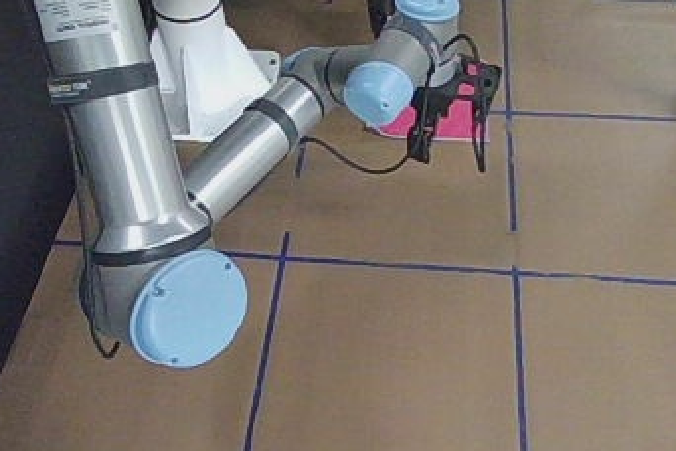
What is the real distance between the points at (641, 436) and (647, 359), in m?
0.134
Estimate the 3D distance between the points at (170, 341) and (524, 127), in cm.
98.7
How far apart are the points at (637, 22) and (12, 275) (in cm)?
140.1
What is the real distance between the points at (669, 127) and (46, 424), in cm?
124.0
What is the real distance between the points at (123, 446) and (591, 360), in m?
0.719
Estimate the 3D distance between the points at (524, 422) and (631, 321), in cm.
26.2
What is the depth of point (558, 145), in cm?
141.2
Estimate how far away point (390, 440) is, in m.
1.064
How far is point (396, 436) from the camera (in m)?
1.067
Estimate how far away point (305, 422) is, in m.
1.083
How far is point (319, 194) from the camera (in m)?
1.340
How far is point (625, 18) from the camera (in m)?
1.640
